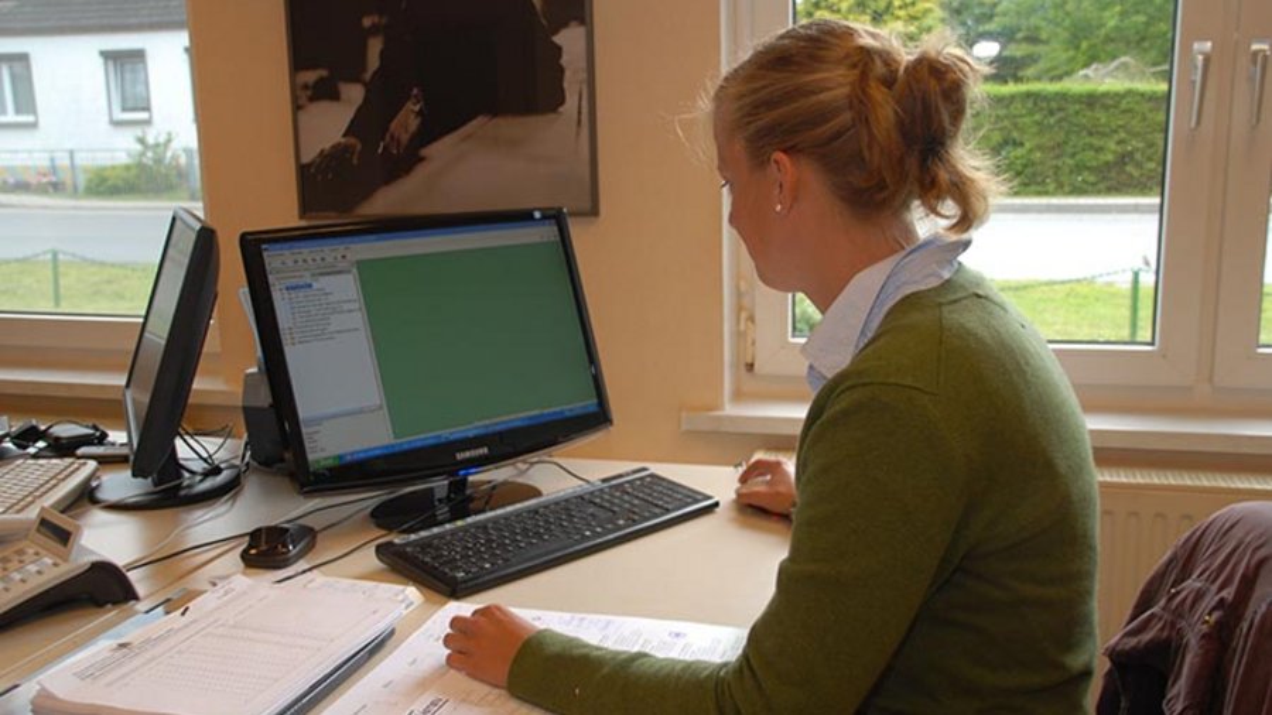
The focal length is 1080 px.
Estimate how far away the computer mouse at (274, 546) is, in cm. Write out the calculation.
Endpoints: (242, 548), (315, 544)
Actual size ≈ 9.5 cm
Apparent size = √((315 − 242)² + (548 − 544)²) = 73 px
Distance from the camera = focal length × actual size / apparent size = 1080 × 9.5 / 73 = 140.5 cm
